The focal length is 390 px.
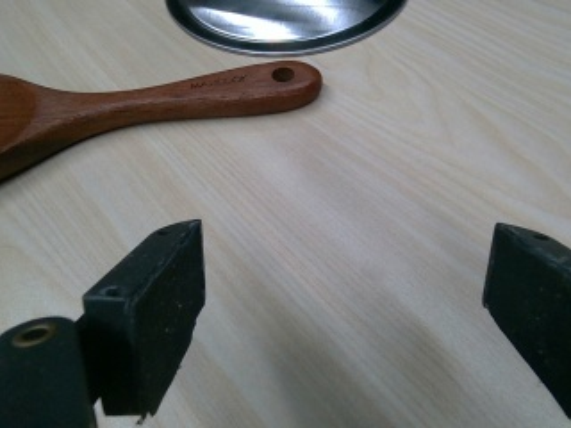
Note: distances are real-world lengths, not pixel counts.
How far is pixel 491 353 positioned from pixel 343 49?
158 mm

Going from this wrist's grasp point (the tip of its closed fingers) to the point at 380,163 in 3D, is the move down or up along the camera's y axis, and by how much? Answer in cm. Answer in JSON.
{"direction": "up", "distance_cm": 2.8}

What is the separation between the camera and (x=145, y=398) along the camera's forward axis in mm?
64

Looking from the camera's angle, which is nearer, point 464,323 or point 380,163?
point 464,323

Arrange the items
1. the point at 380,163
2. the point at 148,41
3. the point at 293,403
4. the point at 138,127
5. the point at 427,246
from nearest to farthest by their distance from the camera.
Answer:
the point at 293,403
the point at 427,246
the point at 380,163
the point at 138,127
the point at 148,41

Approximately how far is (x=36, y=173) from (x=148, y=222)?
0.061 m

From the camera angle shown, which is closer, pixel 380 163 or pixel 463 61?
pixel 380 163

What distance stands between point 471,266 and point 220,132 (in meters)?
0.118

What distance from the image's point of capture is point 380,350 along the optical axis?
0.400 feet

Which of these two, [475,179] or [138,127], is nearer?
[475,179]

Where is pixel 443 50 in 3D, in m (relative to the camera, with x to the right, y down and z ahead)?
(0.081, -0.084, 0.194)

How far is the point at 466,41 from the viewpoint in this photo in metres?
0.197

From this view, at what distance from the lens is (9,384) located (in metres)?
0.049

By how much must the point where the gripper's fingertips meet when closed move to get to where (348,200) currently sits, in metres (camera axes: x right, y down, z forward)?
(0.010, -0.012, 0.040)

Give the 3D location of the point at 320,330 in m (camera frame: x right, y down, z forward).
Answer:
(0.012, 0.038, 0.127)

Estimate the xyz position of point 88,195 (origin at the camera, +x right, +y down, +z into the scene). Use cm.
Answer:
(-8.1, -0.8, 16.4)

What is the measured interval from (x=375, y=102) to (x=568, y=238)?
9.7 centimetres

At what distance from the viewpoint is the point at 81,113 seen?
0.171m

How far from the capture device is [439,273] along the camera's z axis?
133 millimetres

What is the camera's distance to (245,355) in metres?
0.125

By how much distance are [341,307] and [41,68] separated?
20.1cm

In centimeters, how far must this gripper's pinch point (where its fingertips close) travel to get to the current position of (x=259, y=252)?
4.1

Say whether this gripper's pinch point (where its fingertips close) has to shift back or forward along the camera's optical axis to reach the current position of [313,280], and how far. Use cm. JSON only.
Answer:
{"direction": "forward", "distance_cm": 2.4}

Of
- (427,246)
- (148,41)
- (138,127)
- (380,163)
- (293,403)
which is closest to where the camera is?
(293,403)

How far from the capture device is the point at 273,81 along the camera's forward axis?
0.565 ft

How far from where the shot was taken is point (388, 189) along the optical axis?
0.153m

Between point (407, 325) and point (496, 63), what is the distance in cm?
14.3
